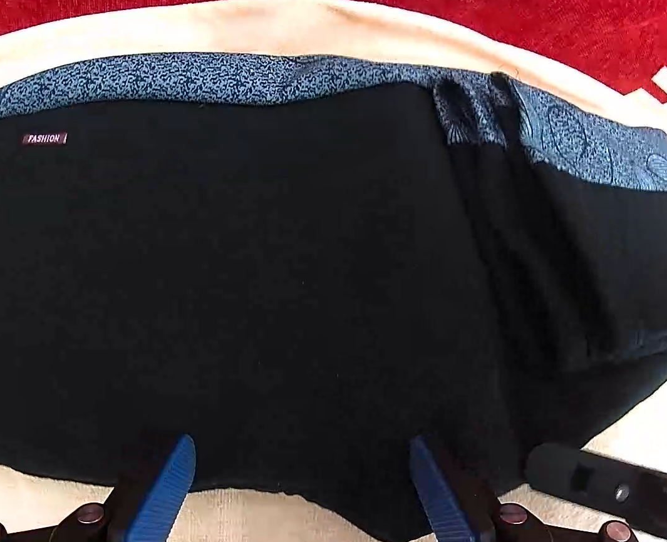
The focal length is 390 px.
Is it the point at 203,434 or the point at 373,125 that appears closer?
the point at 203,434

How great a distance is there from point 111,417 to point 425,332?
0.122 m

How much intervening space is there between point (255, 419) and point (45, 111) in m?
0.194

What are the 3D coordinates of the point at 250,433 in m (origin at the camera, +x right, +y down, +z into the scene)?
(-0.029, 0.057, 0.125)

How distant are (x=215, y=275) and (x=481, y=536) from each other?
4.68 inches

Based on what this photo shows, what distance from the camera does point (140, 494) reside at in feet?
0.224

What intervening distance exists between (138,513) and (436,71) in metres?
0.221

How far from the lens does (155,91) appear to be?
6.31 inches

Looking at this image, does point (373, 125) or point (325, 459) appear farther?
point (373, 125)

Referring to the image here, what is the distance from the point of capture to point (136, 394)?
4.75 inches

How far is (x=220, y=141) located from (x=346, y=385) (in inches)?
4.49

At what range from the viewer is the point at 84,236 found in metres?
0.134

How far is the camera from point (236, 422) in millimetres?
125

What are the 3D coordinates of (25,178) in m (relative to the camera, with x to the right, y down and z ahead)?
(-0.146, -0.053, 0.139)

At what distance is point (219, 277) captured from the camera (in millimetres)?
137

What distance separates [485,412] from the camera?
0.134 m

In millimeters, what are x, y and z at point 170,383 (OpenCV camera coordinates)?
(-58, 39, 125)

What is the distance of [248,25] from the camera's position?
6.68 inches

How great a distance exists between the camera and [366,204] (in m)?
0.154
